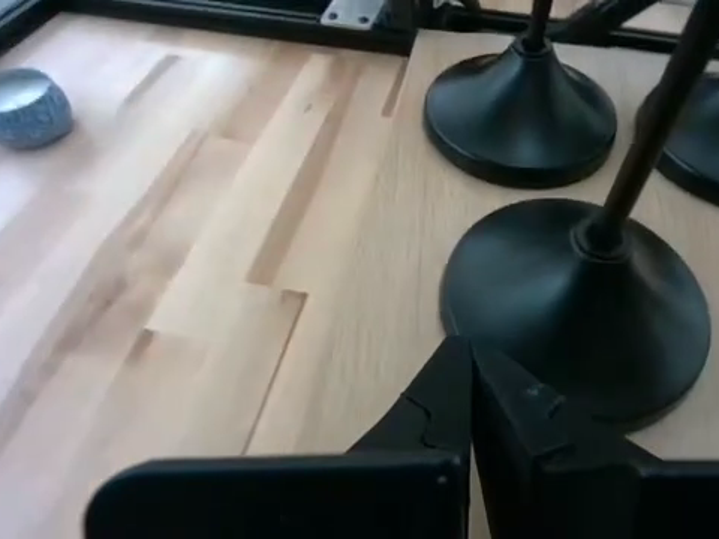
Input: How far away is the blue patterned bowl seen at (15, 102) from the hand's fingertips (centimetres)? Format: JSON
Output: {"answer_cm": 42.0}
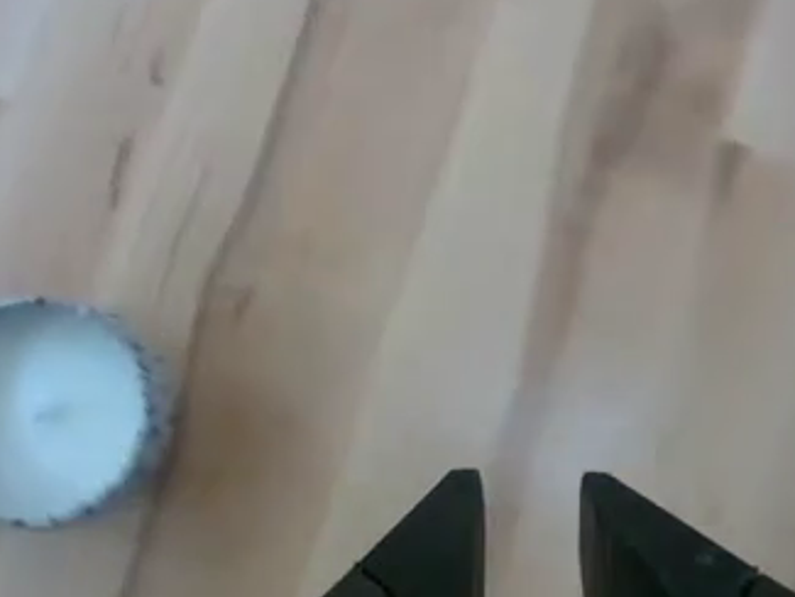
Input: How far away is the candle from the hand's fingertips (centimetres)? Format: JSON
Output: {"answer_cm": 15.4}
